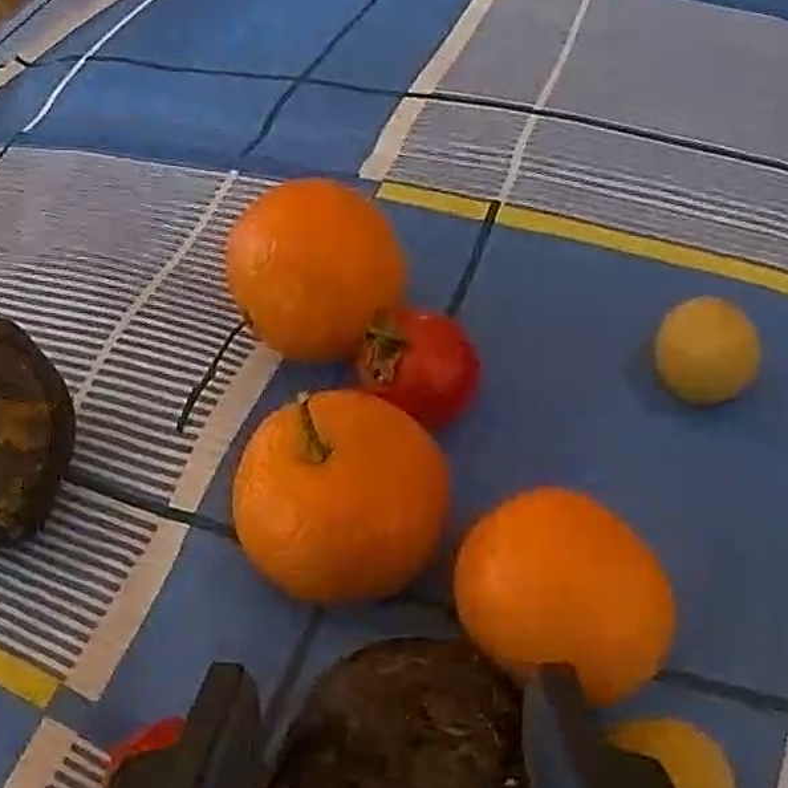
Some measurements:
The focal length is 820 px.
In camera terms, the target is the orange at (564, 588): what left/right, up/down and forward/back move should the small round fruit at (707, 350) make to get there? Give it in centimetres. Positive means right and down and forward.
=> -4.0, +4.4, -3.7
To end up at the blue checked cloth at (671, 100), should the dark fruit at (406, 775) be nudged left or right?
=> right
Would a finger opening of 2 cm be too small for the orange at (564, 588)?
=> Yes.
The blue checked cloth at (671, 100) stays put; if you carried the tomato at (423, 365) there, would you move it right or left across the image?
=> right
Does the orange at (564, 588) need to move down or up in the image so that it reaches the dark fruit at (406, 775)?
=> down
